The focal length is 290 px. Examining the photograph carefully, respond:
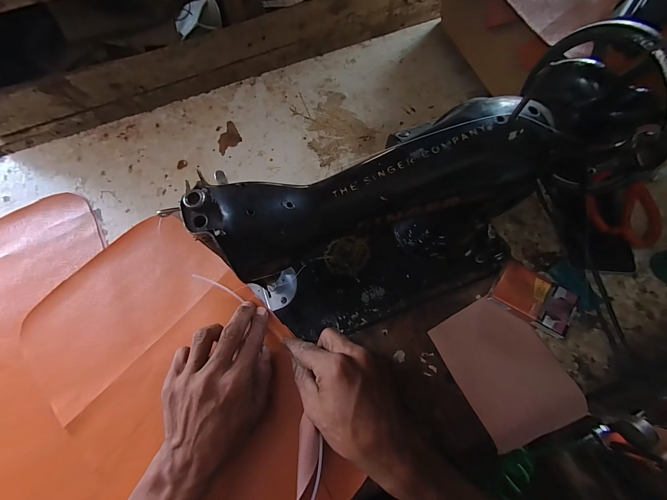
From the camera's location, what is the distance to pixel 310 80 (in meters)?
0.462

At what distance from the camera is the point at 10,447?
30.6 cm

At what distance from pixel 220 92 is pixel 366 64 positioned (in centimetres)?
24.0

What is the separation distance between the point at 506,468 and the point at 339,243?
0.765 m

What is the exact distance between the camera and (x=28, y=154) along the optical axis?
0.435 meters

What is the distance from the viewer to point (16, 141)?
508 millimetres

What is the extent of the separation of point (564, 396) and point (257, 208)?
1.245ft

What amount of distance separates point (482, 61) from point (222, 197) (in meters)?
0.416

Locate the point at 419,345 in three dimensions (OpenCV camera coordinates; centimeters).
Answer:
(9.9, 11.1, 33.3)

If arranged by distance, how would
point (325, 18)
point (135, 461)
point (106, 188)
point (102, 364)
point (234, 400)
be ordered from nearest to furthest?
point (234, 400) → point (135, 461) → point (102, 364) → point (106, 188) → point (325, 18)

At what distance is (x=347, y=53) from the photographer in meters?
0.478

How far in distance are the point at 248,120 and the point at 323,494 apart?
482 millimetres

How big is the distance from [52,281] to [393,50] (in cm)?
59.8

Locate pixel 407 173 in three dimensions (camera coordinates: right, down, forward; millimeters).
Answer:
(54, -55, 207)

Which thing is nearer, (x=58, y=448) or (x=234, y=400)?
(x=234, y=400)

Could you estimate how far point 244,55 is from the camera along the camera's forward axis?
0.538 meters

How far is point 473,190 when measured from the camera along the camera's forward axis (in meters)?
0.219

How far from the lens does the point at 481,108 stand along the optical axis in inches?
8.48

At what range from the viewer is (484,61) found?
396 millimetres

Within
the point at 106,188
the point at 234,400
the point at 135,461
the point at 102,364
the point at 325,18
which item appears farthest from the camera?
the point at 325,18

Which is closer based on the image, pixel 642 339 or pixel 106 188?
pixel 642 339

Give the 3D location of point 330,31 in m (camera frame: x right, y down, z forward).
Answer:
(-0.005, -0.433, 0.571)

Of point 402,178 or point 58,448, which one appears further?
point 58,448
